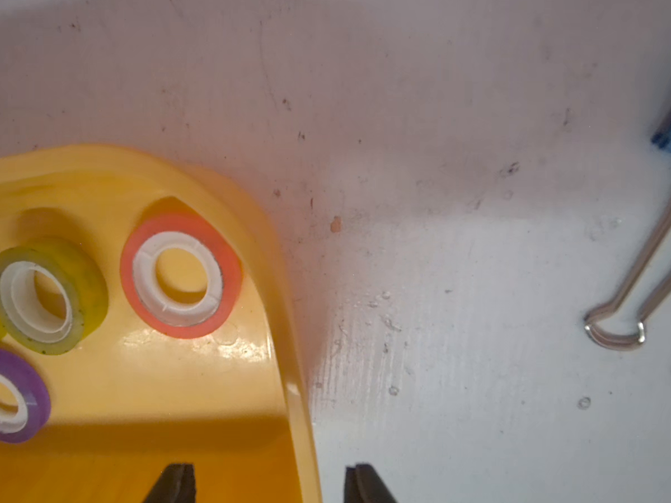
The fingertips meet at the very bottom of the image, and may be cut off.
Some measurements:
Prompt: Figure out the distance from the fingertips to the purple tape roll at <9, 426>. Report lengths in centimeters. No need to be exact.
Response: 19 cm

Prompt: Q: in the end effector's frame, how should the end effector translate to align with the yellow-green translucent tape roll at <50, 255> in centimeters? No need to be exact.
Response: 10 cm to the left and 2 cm up

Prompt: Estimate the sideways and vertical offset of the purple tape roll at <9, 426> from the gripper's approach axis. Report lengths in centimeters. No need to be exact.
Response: 15 cm to the left and 8 cm down

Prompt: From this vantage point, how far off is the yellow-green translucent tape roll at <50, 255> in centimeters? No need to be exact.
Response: 16 cm

